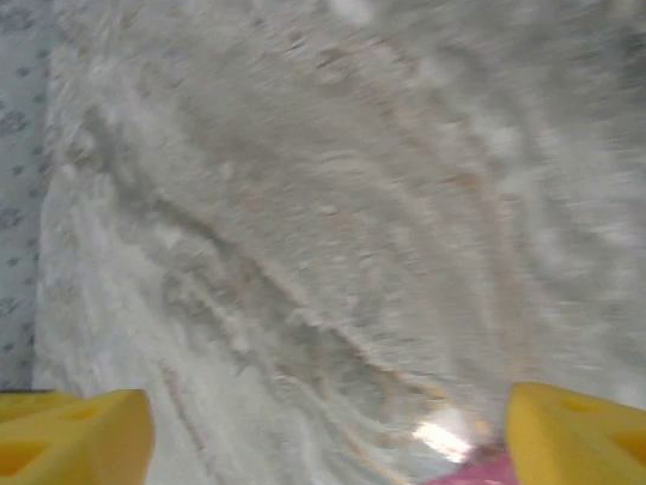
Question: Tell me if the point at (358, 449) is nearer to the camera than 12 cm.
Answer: no

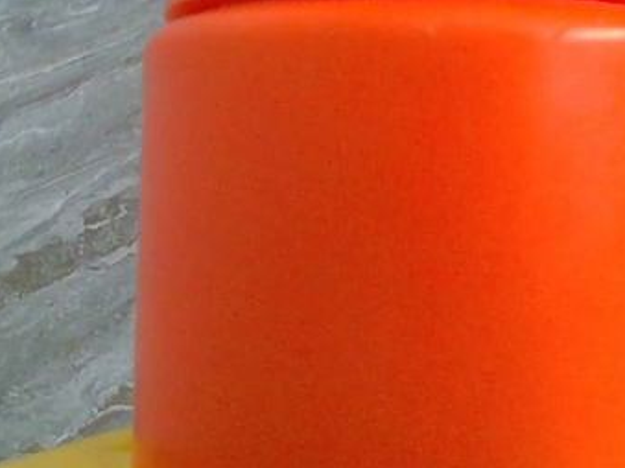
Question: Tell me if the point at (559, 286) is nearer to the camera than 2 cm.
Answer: no

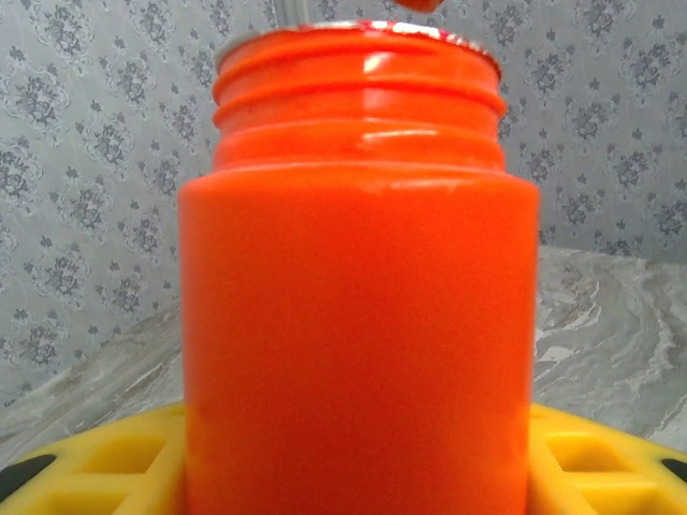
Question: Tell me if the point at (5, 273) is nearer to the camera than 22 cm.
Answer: no

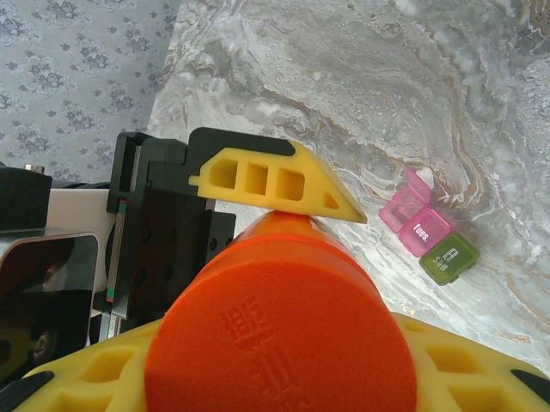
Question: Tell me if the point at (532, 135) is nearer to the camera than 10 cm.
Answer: no

